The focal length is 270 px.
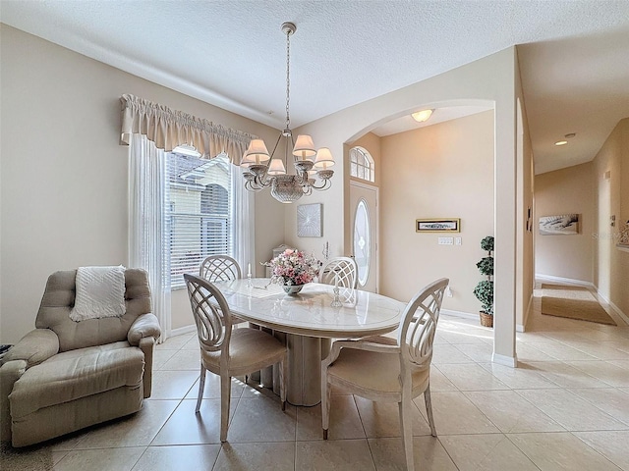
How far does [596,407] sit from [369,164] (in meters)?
4.00

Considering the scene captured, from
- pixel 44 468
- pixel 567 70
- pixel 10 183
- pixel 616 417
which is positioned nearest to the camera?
pixel 44 468

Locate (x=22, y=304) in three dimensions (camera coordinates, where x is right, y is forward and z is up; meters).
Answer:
(-2.54, 2.32, -0.60)

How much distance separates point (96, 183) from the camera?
273cm

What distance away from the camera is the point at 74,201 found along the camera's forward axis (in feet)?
8.51

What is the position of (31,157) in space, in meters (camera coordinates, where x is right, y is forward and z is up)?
(-2.51, 2.37, 0.69)

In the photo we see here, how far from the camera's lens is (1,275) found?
2221 mm

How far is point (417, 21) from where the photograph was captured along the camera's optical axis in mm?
2244

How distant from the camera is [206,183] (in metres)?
3.68

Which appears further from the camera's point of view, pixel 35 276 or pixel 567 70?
pixel 567 70

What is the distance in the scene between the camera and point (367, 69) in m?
2.93

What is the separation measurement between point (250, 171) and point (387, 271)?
348cm

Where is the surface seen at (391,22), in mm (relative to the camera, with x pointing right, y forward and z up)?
(652, 2256, 1807)

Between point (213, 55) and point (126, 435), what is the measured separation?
3.26 metres

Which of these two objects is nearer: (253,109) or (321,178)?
(321,178)

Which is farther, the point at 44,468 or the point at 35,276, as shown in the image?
the point at 35,276

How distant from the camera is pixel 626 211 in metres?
4.02

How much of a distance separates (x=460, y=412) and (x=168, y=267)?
10.6ft

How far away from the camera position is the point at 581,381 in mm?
2338

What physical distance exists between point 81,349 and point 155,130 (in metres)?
2.29

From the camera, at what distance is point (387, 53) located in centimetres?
266

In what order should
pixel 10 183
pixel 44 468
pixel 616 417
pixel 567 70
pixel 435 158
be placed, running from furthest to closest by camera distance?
pixel 435 158
pixel 567 70
pixel 10 183
pixel 616 417
pixel 44 468

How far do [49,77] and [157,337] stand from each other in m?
2.61
